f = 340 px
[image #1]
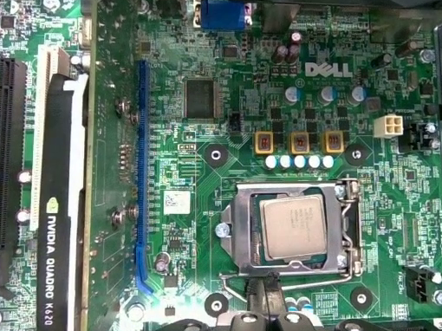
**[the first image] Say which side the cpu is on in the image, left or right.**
Right.

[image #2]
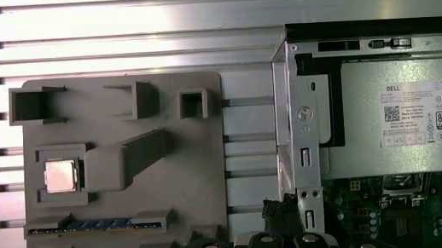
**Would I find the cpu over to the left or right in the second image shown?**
Left.

